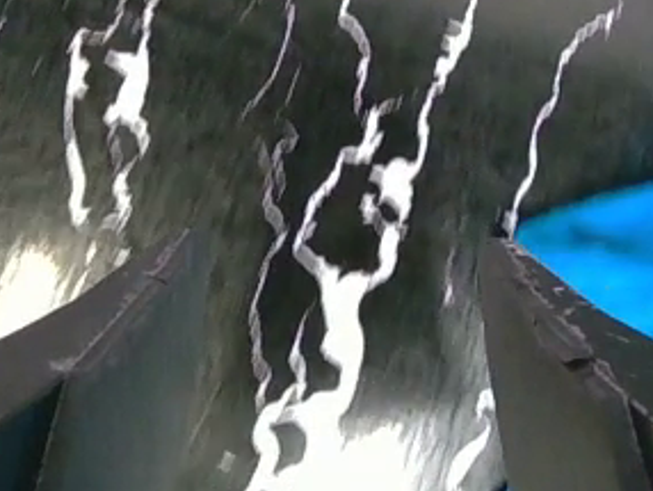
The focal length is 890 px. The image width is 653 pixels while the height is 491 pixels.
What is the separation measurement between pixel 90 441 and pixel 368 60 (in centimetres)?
13.5

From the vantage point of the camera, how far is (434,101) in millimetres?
207

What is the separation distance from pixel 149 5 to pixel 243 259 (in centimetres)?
6.2

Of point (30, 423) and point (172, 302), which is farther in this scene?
point (172, 302)

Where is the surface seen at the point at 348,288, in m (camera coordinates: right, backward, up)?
(0.005, -0.209, -0.010)

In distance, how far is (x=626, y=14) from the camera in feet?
0.684

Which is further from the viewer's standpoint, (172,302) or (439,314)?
(439,314)

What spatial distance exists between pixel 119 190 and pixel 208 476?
0.068 metres

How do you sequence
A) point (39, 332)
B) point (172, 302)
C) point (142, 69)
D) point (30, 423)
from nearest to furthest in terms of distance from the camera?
point (30, 423) < point (39, 332) < point (172, 302) < point (142, 69)

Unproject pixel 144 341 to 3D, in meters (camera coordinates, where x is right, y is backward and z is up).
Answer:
(-0.022, -0.112, -0.012)

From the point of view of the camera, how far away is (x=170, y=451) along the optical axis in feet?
0.428

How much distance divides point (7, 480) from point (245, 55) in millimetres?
148

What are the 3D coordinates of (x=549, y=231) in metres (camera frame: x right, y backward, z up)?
(0.052, -0.207, 0.003)

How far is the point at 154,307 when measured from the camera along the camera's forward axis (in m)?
0.115

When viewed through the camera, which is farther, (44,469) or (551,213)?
(551,213)

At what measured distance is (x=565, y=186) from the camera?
211 millimetres

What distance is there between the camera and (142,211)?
0.206m

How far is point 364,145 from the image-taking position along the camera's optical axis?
0.207 metres

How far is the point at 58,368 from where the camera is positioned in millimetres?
92

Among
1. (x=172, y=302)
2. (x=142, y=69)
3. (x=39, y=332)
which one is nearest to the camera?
(x=39, y=332)

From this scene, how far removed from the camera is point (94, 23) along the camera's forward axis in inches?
7.96

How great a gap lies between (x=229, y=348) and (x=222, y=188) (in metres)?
0.037
